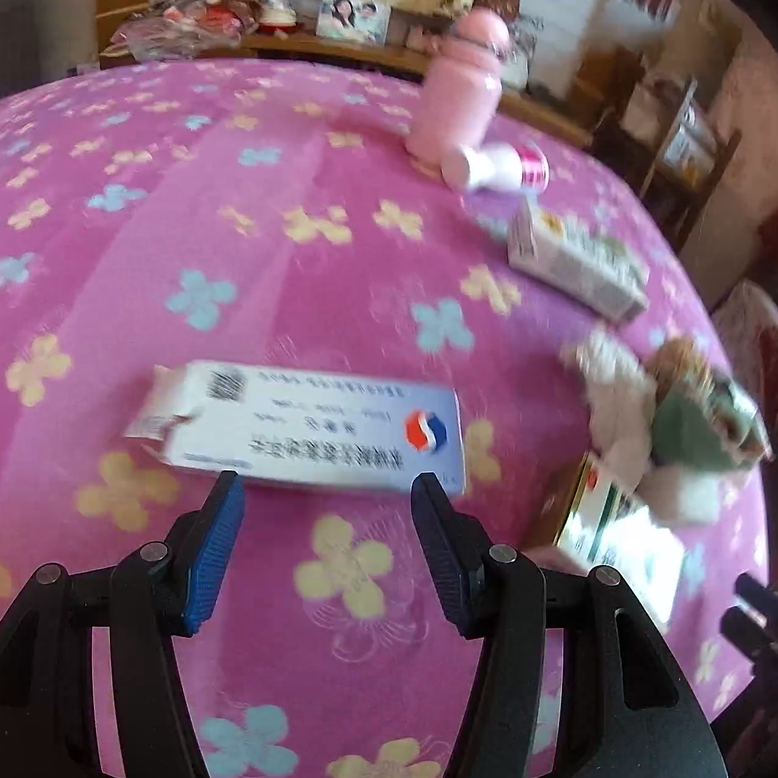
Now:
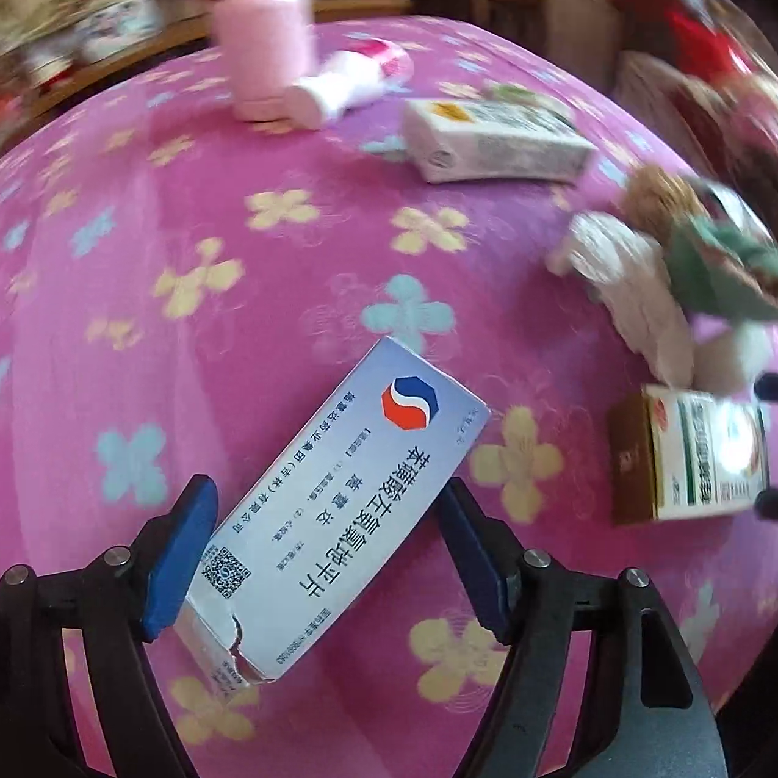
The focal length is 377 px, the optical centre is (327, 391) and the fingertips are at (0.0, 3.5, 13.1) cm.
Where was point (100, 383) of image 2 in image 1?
[211, 242]
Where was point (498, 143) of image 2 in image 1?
[572, 261]
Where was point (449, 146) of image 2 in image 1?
[535, 244]
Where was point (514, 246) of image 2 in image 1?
[543, 335]
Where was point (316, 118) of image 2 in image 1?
[458, 180]
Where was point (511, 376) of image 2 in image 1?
[492, 399]
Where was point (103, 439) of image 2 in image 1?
[191, 272]
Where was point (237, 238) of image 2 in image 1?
[359, 218]
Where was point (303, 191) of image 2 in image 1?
[421, 218]
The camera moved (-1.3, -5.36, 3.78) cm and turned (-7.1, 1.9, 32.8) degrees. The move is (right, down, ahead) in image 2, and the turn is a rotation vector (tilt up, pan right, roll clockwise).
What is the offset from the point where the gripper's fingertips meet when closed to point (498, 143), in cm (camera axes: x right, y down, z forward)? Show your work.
In image 1: (572, 261)
Lens distortion: too large to triangulate
Estimated depth ≈ 15.4 cm
Right of the camera ≈ 9.2 cm
Down from the camera ≈ -13.3 cm
Offset = (right, down, depth) - fingertips = (9.2, -13.3, 15.4) - (0.0, 3.5, 13.1) = (9.2, -16.8, 2.3) cm
Would closing now pinch that exact spot? no
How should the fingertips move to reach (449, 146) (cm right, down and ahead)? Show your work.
In image 1: (535, 244)
Lens distortion: too large to triangulate
Estimated depth ≈ 15.5 cm
Right of the camera ≈ 6.2 cm
Down from the camera ≈ -12.5 cm
Offset = (right, down, depth) - fingertips = (6.2, -12.5, 15.5) - (0.0, 3.5, 13.1) = (6.2, -16.0, 2.4) cm
Would closing now pinch that exact spot? no
